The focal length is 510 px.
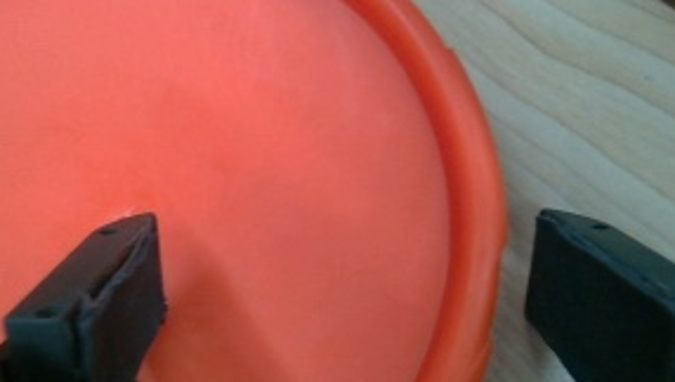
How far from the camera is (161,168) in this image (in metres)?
0.102

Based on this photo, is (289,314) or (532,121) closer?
(289,314)

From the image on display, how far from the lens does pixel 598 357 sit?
0.074 m

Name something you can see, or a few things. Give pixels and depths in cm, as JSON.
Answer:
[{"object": "orange dish", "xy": [156, 159], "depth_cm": 10.2}]

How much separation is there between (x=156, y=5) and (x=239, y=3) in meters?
0.021

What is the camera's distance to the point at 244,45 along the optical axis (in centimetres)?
11.6

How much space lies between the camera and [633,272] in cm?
6.9

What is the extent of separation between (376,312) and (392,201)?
0.069 feet

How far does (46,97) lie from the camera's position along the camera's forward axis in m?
0.111

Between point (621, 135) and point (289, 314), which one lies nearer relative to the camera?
point (289, 314)

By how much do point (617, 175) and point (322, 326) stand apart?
7.5 cm

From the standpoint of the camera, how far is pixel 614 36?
0.435 ft

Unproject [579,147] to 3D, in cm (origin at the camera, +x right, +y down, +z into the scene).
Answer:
(5.4, -1.0, 12.0)

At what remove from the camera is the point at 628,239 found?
3.08 inches

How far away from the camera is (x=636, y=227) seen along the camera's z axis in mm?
112

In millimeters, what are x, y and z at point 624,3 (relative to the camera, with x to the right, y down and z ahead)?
(73, -48, 137)

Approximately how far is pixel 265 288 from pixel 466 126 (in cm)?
4.8
